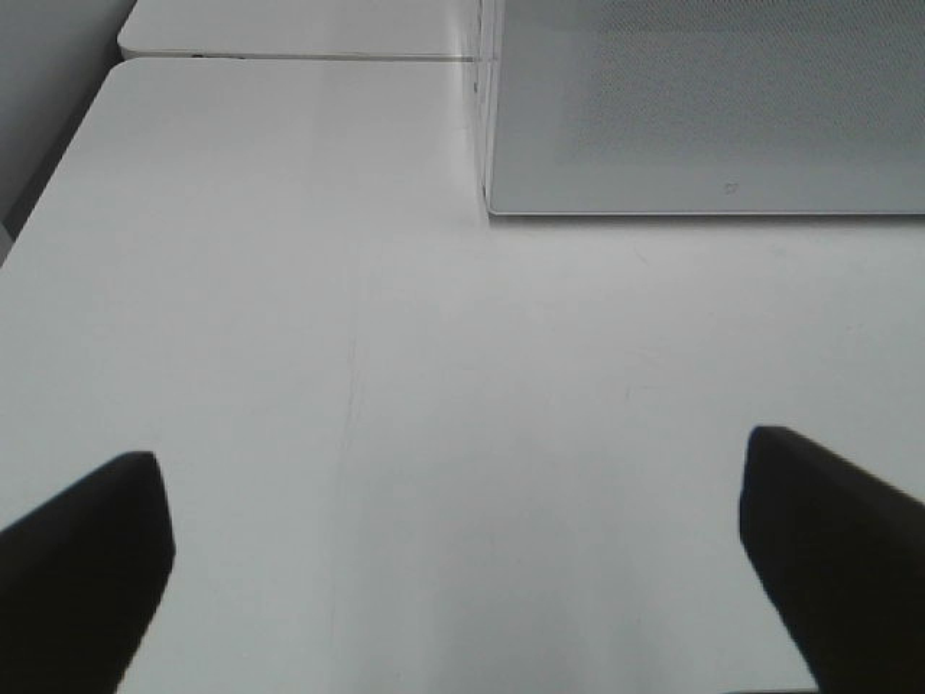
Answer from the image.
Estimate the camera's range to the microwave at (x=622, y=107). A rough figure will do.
47 centimetres
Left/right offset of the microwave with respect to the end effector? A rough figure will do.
right: 11 centimetres
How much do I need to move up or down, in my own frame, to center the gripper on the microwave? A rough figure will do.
up: 3 centimetres
